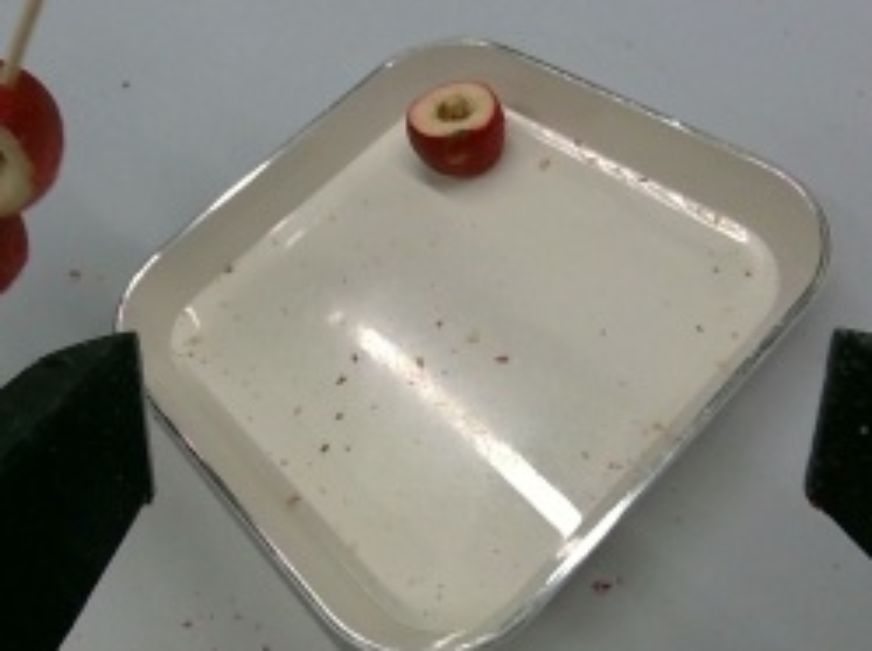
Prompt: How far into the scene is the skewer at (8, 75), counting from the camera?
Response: 0.144 metres or so.

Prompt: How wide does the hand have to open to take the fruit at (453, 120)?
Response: I'd put it at 0.028 metres.

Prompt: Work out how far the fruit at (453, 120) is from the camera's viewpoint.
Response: Around 0.235 metres.

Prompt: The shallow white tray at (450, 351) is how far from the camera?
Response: Looks like 0.202 metres.

